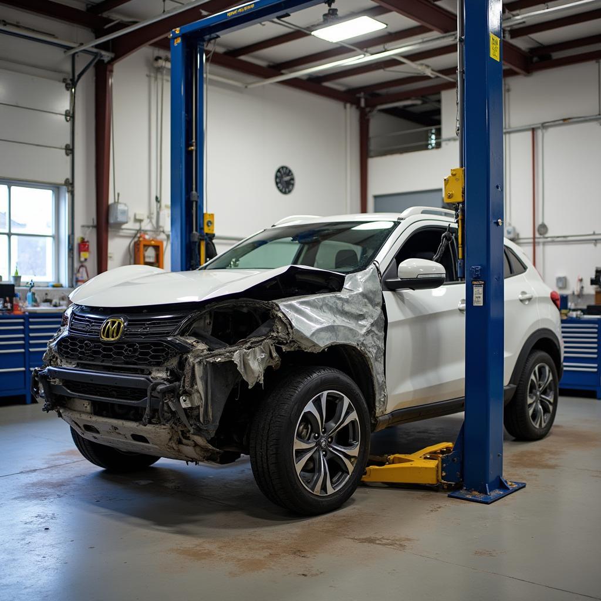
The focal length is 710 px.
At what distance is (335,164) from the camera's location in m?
14.4

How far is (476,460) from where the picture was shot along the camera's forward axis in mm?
3990

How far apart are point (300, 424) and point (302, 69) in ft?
34.2

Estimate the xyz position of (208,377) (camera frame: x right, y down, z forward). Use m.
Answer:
(-0.42, 0.35, 3.24)

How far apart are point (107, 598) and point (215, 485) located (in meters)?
1.69

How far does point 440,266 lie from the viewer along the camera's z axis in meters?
3.99

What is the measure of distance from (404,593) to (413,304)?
1.90 metres

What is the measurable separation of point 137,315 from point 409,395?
1.65 metres

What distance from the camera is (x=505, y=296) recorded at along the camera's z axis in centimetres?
509

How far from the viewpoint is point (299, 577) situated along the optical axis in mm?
2820

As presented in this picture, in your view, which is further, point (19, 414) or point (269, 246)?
point (19, 414)

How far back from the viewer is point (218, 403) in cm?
329

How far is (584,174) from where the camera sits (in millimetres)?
12125

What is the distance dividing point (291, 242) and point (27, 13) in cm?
680

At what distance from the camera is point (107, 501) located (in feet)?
13.0

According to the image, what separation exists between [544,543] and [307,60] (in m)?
10.9

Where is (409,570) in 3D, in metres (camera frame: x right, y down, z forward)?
(0.44, 1.09, 2.89)

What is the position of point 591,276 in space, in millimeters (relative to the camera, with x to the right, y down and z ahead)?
(4896, -399, 11977)

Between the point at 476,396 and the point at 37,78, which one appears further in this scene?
the point at 37,78

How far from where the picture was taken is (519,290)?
525cm

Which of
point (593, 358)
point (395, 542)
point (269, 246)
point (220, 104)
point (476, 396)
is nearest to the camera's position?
point (395, 542)

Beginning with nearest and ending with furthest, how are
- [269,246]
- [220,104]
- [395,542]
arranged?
[395,542]
[269,246]
[220,104]

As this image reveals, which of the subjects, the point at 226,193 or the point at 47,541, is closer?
the point at 47,541
